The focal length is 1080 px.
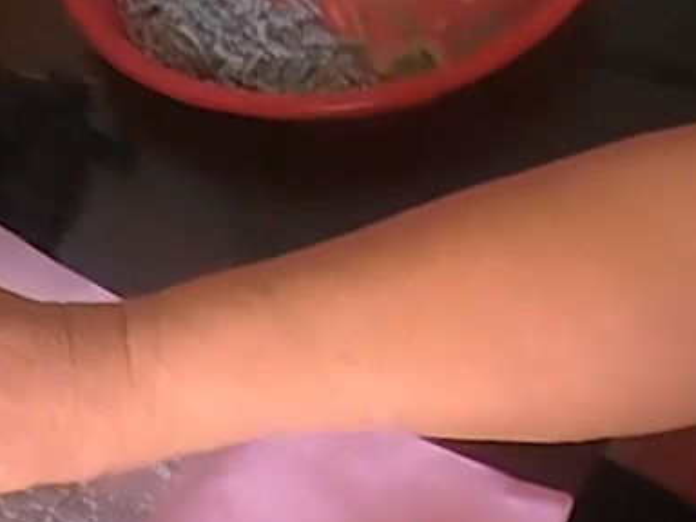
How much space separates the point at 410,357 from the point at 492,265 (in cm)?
3.5

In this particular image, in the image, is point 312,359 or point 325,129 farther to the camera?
point 325,129

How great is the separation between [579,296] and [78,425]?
0.463ft

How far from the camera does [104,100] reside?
458mm

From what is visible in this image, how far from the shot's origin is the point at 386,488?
341mm

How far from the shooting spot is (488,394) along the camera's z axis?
0.32m

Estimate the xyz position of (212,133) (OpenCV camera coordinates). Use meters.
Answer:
(-0.054, -0.052, 0.436)

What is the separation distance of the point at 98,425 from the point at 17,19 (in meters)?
0.30

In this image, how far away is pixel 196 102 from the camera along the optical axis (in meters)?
0.43

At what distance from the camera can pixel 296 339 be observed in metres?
0.29

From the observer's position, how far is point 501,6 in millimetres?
480

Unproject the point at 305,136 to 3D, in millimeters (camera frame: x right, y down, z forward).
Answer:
(-17, -49, 428)

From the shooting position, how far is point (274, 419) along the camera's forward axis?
0.30 m

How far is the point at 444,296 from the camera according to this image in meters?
0.30

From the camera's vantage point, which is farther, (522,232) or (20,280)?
(20,280)

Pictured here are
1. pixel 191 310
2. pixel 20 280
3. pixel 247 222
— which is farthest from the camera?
pixel 247 222

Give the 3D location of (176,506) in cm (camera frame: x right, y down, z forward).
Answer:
(-5.3, 7.7, 33.7)

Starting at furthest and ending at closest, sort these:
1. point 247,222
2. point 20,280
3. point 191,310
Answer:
point 247,222
point 20,280
point 191,310

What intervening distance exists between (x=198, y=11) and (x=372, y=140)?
11.2cm

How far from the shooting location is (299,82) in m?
0.45

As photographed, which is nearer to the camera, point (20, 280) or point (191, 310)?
point (191, 310)

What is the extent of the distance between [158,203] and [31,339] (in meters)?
0.18

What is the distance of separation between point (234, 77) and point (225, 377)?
0.20 meters
